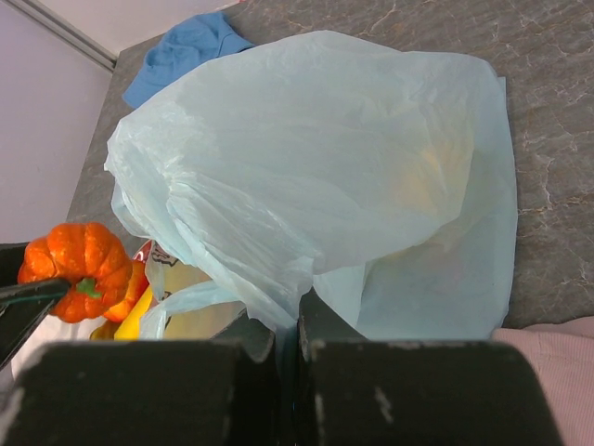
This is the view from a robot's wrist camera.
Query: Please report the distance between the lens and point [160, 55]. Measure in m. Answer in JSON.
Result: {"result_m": 0.619}
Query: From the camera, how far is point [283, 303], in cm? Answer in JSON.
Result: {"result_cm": 10.4}
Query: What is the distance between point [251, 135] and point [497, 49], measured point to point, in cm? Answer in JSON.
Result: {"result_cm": 30.7}
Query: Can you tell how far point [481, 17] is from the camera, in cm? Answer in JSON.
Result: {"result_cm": 36.6}
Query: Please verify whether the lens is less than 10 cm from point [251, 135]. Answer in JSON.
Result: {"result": false}
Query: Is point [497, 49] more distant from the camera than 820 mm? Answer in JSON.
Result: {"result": false}
